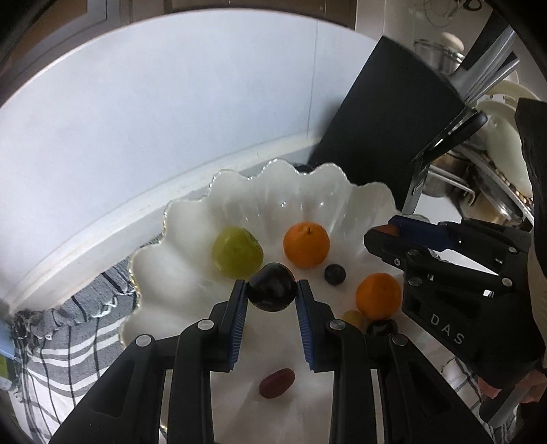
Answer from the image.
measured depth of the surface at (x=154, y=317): 5 inches
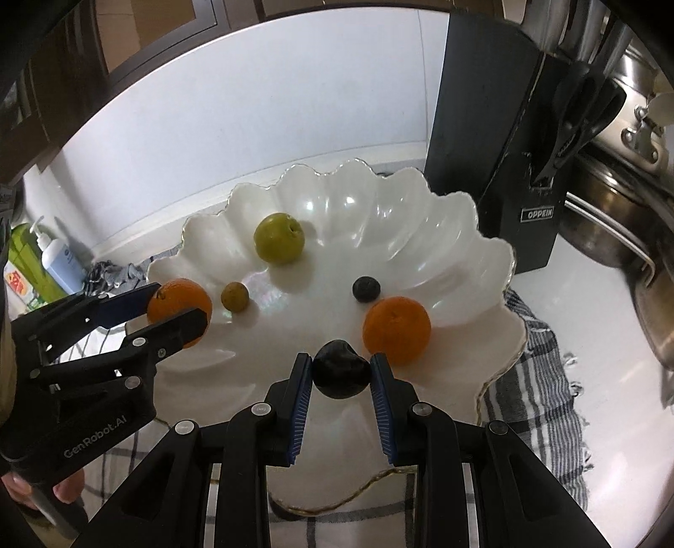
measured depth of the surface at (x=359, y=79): 9 inches
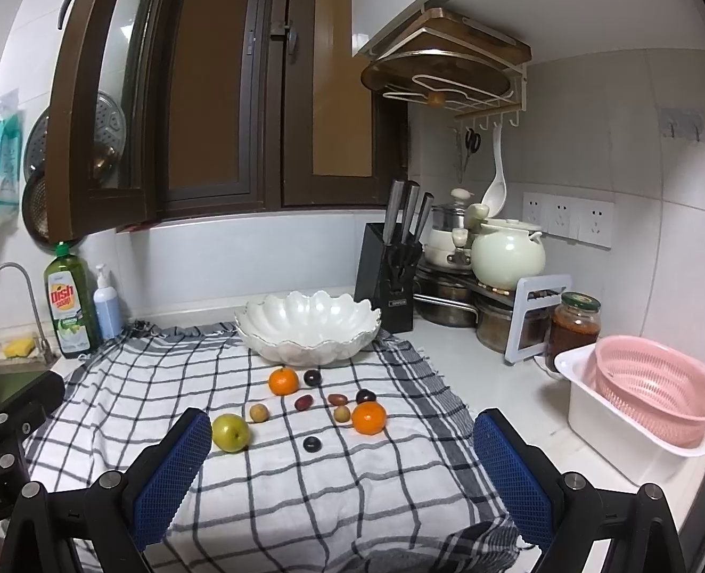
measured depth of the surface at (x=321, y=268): 32 inches
